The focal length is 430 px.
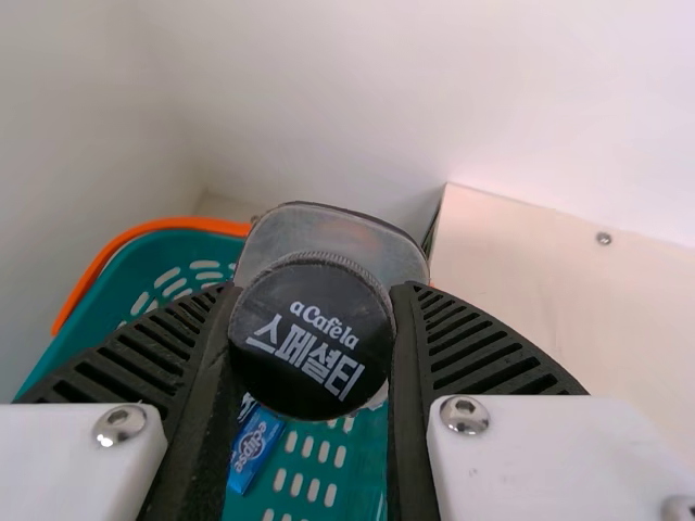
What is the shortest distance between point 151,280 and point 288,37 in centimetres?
23.5

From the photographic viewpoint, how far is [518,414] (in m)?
0.068

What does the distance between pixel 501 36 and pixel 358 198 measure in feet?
0.797

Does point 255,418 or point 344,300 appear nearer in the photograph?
point 344,300

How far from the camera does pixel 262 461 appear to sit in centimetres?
41.1

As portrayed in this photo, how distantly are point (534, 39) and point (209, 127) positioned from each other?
336mm

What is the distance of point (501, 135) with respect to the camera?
37.7 cm

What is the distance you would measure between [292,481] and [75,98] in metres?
0.402

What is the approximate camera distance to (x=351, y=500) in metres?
0.386

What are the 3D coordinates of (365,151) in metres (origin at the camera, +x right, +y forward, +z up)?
(0.019, 0.441, 0.107)

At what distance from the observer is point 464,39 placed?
0.315 meters

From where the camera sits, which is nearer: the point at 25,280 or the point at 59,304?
the point at 25,280

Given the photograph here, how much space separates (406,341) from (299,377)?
27mm

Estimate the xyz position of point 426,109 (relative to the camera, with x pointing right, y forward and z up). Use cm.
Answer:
(7.0, 37.7, 12.9)

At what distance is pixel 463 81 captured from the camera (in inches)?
13.53

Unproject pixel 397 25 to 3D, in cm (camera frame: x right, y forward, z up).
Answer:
(3.8, 32.0, 17.4)

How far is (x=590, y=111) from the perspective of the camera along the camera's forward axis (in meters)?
0.335

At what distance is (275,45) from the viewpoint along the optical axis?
1.190 feet

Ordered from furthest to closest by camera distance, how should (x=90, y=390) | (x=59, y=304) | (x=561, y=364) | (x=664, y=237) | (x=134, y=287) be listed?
(x=664, y=237), (x=59, y=304), (x=561, y=364), (x=134, y=287), (x=90, y=390)

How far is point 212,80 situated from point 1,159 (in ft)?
0.628

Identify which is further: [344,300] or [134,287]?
[134,287]

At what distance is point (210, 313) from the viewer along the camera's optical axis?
4.27 inches

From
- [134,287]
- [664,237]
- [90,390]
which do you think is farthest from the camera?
[664,237]
